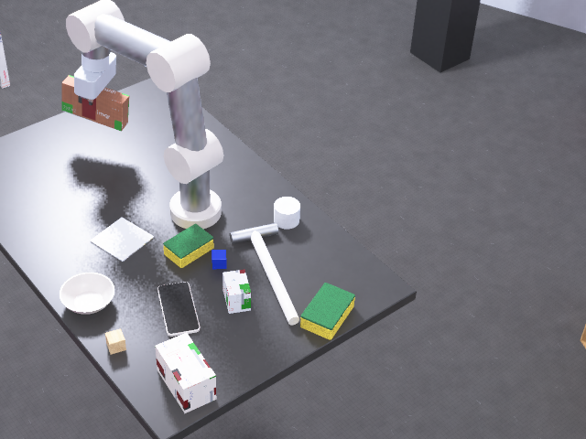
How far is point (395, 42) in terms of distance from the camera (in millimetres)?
4627

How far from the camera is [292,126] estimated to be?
415.1 cm

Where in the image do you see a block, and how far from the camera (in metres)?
(219, 259), 2.287 metres

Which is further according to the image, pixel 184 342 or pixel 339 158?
pixel 339 158

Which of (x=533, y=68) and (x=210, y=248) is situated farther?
(x=533, y=68)

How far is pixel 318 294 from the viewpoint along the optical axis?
221.3 cm

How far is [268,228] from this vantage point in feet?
7.792

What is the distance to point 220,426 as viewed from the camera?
3.074 metres

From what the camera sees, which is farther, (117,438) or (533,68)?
(533,68)

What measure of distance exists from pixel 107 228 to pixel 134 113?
44.2cm

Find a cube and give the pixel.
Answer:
(115, 341)

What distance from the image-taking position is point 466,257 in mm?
3638

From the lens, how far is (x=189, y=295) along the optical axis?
7.333 ft

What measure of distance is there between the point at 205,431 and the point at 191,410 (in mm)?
1071

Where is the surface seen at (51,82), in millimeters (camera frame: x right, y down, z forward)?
(-1007, -571, 4310)

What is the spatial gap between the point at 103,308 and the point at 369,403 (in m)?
1.223

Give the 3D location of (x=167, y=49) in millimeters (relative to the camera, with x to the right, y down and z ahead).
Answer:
(-261, -351, 2136)

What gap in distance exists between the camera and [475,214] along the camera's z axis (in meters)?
3.805

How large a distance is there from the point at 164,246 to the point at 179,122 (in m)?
0.287
